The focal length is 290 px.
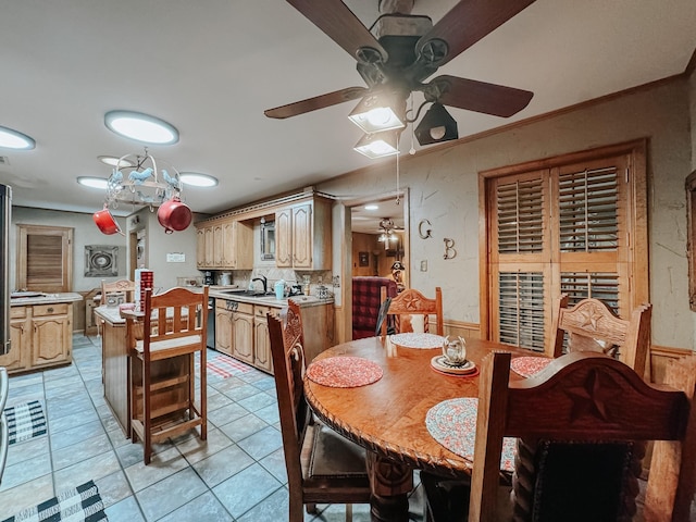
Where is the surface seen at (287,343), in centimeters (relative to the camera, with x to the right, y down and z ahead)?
(-25, 33, 119)

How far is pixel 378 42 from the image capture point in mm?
1016

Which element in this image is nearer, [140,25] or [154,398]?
[140,25]

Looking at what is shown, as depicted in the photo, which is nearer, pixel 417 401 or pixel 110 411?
pixel 417 401

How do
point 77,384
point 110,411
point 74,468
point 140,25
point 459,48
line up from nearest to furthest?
point 459,48 < point 140,25 < point 74,468 < point 110,411 < point 77,384

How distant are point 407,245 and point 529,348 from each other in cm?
134

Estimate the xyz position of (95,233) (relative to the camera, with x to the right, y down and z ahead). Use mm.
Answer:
(-5138, -564, 5934)

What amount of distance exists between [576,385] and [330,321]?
125 inches

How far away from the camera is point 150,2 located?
1198 millimetres

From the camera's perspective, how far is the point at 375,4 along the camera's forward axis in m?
1.24

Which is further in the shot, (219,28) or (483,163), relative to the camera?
(483,163)

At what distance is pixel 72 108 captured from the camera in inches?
78.7

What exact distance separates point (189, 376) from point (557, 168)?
3233 millimetres

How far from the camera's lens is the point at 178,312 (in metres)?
2.05

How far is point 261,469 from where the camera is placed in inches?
73.2

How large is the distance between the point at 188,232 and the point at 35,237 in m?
2.79

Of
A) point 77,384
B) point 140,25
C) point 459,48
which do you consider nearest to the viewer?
point 459,48

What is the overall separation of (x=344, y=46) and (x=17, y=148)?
3.42m

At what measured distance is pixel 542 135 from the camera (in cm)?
219

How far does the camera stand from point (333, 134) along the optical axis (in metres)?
2.44

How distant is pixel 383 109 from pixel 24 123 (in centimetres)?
280

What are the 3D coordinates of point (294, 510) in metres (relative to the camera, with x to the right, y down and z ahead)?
(-0.20, 0.91, 1.07)

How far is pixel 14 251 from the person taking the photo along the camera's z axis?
515cm
